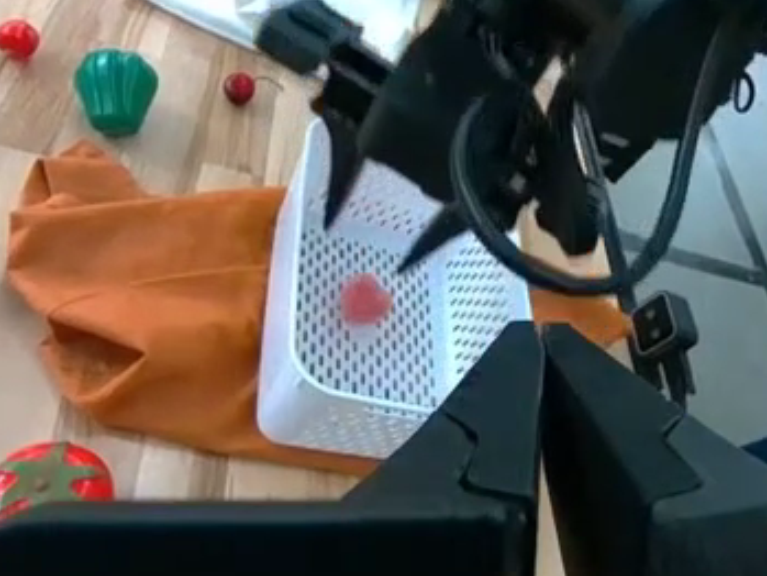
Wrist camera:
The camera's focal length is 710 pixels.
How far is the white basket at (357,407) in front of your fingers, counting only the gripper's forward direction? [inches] 8.0 inches from the fingertips.
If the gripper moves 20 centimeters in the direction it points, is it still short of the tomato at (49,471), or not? No
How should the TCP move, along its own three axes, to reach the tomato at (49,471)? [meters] It's 0.199 meters to the left, 0.145 meters down and 0.154 meters forward.
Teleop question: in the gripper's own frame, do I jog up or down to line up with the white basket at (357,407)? Move the gripper down.
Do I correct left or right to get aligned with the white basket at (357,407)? My answer: left.
